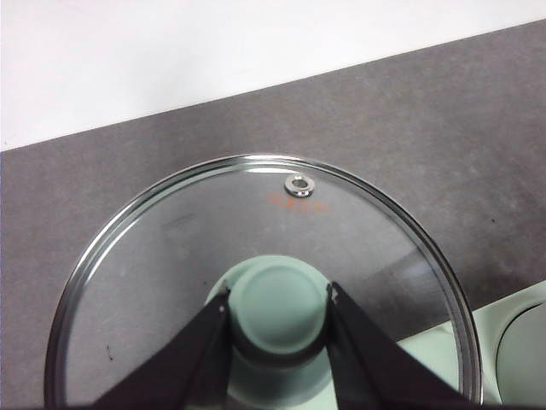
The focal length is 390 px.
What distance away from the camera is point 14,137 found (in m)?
0.466

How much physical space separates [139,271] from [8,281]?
12.77 inches

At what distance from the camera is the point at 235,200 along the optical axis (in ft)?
0.584

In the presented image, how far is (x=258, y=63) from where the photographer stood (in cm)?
51.0

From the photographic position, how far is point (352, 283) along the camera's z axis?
386mm

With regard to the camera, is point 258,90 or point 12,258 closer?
point 12,258

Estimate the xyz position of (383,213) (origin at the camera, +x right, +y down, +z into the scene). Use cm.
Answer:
(4.7, 0.3, 17.4)

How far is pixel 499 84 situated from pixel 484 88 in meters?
0.028

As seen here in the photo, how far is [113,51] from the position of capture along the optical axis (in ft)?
1.369

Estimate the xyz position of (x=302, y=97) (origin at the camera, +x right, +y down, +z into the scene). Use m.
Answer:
(0.033, -0.152, 0.549)

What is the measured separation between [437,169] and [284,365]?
0.462m

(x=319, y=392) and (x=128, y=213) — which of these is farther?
(x=128, y=213)

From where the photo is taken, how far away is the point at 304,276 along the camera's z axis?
0.361 ft

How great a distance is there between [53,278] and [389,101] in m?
0.477

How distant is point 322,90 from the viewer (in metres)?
0.558

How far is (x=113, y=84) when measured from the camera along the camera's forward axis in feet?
1.492

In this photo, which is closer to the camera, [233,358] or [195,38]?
[233,358]
